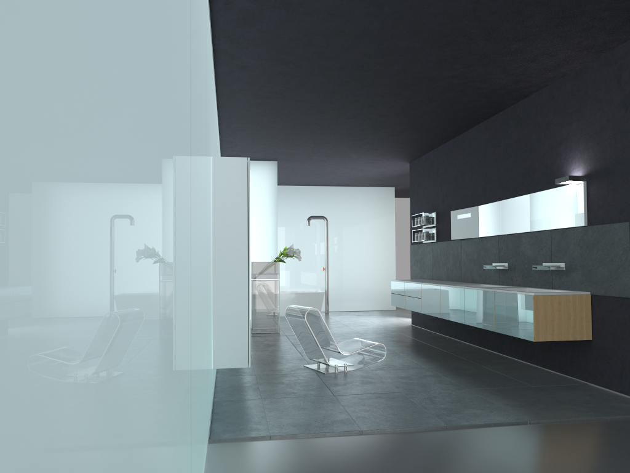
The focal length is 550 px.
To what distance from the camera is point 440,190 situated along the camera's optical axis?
36.0ft

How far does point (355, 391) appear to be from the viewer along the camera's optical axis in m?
6.15

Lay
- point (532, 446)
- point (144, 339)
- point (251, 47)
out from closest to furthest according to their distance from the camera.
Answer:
1. point (144, 339)
2. point (532, 446)
3. point (251, 47)

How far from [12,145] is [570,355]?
7.36m

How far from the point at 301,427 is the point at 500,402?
7.19 feet

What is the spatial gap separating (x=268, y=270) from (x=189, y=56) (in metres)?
9.11

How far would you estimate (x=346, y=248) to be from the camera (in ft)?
54.0

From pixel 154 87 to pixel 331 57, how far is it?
207 inches

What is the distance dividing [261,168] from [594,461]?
31.3ft

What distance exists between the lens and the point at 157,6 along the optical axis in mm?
1360

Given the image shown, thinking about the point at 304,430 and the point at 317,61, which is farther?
the point at 317,61

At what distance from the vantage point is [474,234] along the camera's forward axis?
936 centimetres

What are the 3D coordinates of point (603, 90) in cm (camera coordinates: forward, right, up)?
(619, 328, 178)

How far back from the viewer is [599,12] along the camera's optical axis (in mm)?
5146

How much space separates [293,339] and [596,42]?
700 cm

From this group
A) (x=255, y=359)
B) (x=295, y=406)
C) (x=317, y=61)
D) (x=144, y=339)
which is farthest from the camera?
(x=255, y=359)

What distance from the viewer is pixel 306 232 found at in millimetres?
16288

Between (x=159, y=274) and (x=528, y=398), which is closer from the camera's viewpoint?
(x=159, y=274)

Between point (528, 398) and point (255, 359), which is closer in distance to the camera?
point (528, 398)

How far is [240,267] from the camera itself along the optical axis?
18.8 feet

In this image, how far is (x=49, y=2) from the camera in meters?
0.54

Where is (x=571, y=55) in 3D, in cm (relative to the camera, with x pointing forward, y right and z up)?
(620, 291, 219)

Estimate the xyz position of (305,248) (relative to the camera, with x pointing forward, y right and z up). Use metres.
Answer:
(16.28, -0.28, 0.00)
